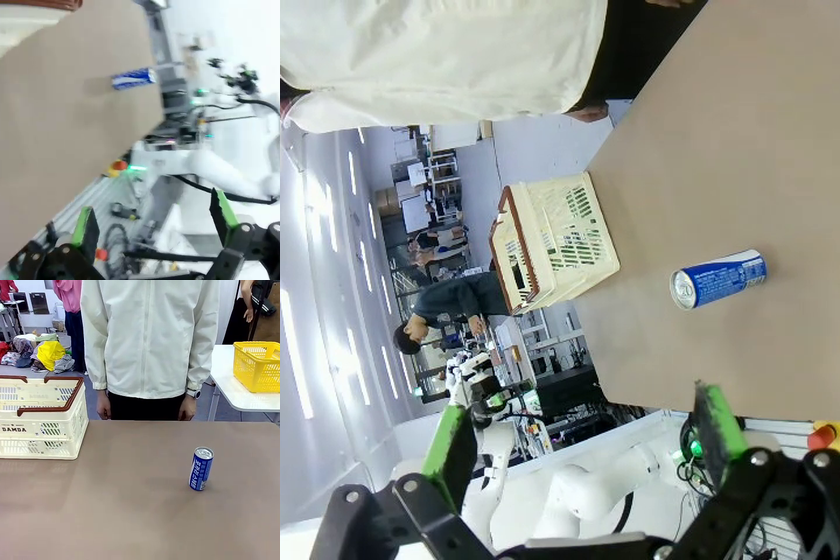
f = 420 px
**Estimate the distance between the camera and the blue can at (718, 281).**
approximately 0.52 meters

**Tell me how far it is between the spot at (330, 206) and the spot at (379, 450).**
approximately 3.00 meters

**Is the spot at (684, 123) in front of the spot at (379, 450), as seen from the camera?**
yep

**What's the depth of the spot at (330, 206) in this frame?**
approximately 4.74 meters

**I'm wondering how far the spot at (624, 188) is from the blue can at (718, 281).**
approximately 0.39 meters

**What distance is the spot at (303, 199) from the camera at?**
approximately 3.93 meters

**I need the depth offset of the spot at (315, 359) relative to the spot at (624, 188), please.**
approximately 2.59 meters

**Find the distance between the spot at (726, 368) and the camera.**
approximately 0.67 meters

